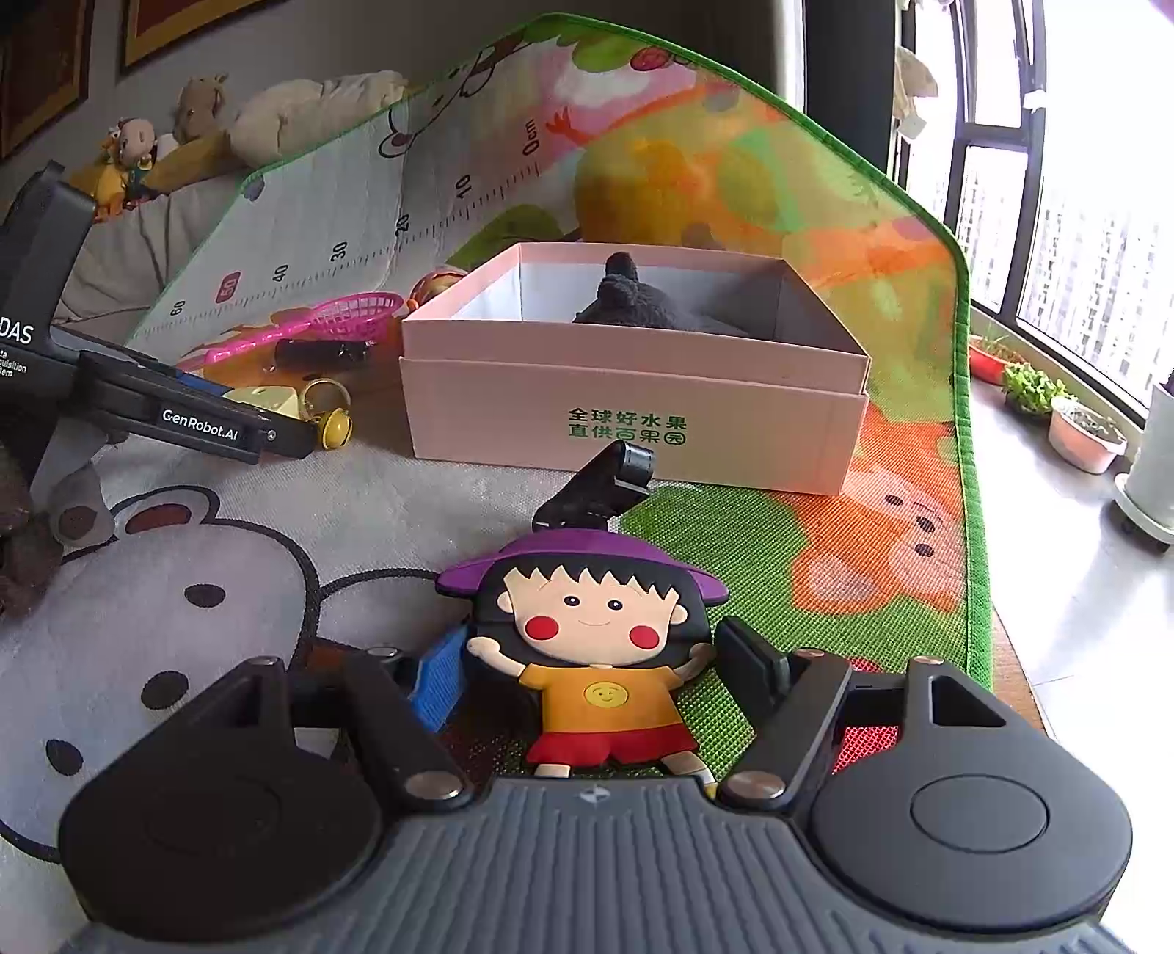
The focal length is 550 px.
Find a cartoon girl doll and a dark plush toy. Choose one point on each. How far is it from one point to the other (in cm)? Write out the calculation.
Cartoon girl doll: at (596, 621), depth: about 12.9 cm
Dark plush toy: at (625, 299), depth: about 22.1 cm
Offset in the image plane: about 11.2 cm
Depth offset = 22.1 - 12.9 = 9.2 cm
Straight-line distance = sqrt(offset in the image plane^2 + depth offset^2) = sqrt(11.2^2 + 9.2^2) = 14.5 cm
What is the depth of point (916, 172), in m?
2.613
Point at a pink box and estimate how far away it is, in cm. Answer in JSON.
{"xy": [503, 382], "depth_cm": 22.0}
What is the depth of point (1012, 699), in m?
0.140
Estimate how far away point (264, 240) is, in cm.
65.7
